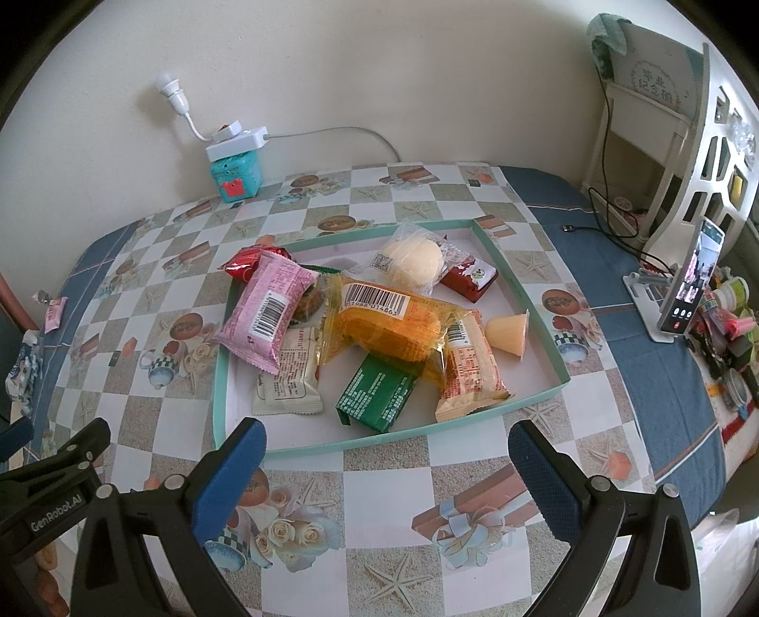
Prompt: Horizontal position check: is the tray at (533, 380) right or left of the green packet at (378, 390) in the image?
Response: right

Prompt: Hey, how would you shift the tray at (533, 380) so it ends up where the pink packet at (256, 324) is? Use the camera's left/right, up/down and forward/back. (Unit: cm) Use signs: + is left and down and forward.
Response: 23.3, -4.9, -2.0

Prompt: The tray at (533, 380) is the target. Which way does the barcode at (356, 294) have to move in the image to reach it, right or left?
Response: right

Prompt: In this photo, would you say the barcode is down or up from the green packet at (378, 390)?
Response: up

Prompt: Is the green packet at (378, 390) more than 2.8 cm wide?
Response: Yes

